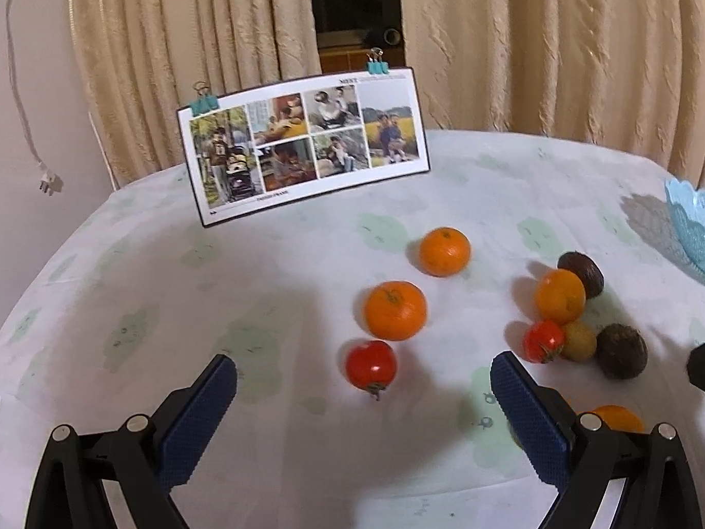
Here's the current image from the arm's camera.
Which way should the wrist camera pan, right or left, to push the yellowish fruit near [580, 340] out of the image soonest? Answer: left
If the yellowish fruit near [580, 340] slides left in the image, does the sideways gap between it and the red tomato near [371, 366] get smaller? Answer: yes
